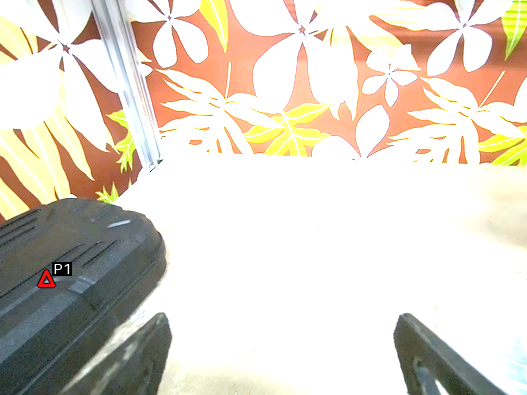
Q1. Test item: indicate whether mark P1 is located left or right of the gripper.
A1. Left

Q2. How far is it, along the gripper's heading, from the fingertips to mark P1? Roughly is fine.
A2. 61 mm

